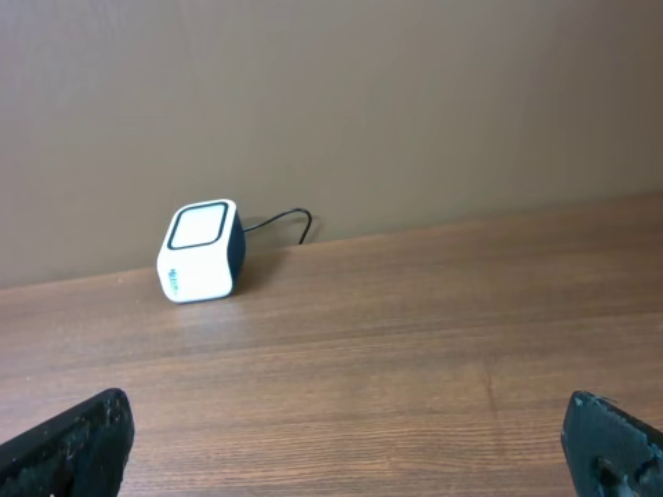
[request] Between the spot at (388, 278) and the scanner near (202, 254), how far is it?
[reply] The spot at (388, 278) lies at a distance from the scanner near (202, 254) of about 22.0 centimetres.
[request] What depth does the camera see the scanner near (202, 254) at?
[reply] From where the picture was taken, the scanner near (202, 254) is about 53.4 centimetres away.
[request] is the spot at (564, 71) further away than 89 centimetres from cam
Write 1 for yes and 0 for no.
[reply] 0
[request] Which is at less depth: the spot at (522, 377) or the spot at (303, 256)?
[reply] Looking at the spot at (522, 377) and the spot at (303, 256), the camera sits closer to the spot at (522, 377).
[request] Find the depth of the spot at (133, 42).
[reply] As far as I can tell, the spot at (133, 42) is 56.6 centimetres from the camera.
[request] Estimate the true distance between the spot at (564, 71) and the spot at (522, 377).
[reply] In the real scene, the spot at (564, 71) and the spot at (522, 377) are separated by 39.2 centimetres, point to point.
